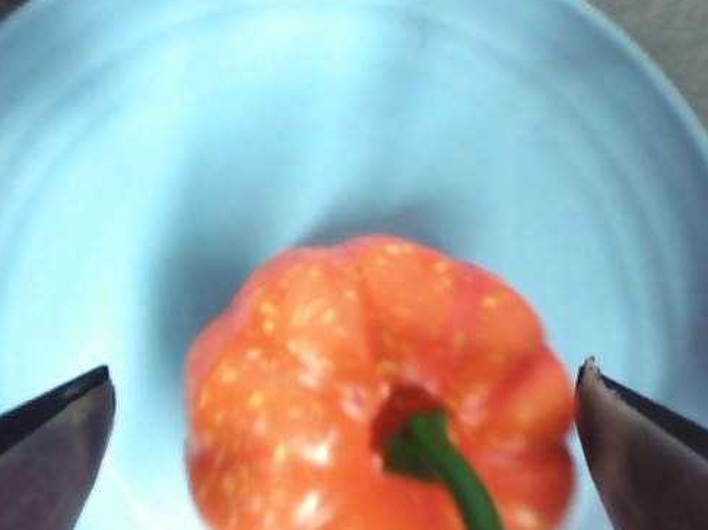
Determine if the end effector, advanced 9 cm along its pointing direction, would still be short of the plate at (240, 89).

nope

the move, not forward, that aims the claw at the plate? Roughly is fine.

left 3 cm, up 5 cm

